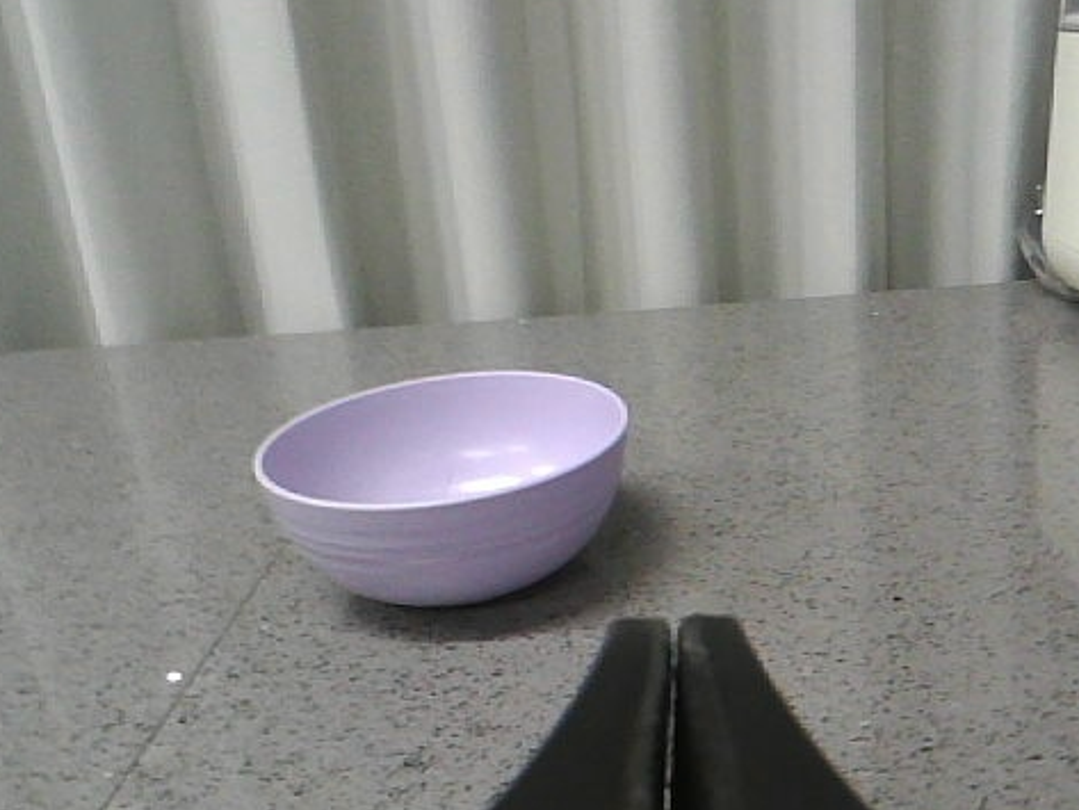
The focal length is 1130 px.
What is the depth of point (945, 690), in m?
0.34
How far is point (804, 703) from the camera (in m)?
0.34
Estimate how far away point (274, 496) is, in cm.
37.3
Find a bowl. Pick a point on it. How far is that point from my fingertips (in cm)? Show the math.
Where the fingertips would meet: pixel (678, 702), depth ≈ 12.0 cm
Bowl: pixel (491, 441), depth ≈ 47.3 cm
Forward = object depth - fingertip depth = 47.3 - 12.0 = 35.3 cm
Right of the fingertips ≈ -7.8 cm
Down from the fingertips ≈ -2.1 cm
Total distance = √(forward² + right² + down²) = √(35.3² + (-7.8)² + (-2.1)²) = 36.2 cm
